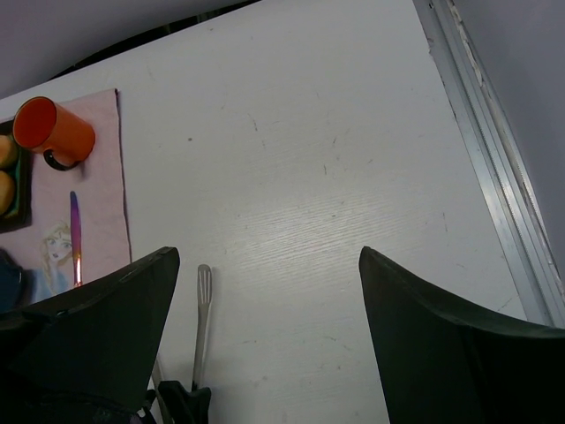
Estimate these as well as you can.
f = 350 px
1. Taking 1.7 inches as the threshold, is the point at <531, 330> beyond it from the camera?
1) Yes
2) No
1)
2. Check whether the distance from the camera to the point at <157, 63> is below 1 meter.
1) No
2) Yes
2)
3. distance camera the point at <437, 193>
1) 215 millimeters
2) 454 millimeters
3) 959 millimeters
2)
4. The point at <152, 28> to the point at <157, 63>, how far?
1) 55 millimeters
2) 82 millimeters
2)
